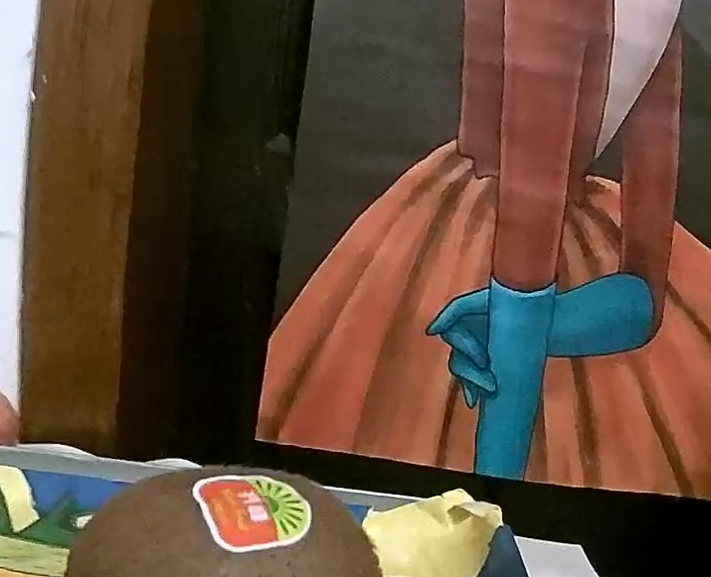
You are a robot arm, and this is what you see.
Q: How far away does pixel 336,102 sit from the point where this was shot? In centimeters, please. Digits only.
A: 70.2
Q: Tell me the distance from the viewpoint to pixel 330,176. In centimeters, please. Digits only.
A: 71.9
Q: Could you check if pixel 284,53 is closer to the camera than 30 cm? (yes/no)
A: no
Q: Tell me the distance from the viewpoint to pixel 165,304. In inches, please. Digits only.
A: 25.3
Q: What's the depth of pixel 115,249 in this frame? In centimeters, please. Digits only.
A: 50.2
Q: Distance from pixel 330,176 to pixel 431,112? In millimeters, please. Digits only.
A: 119
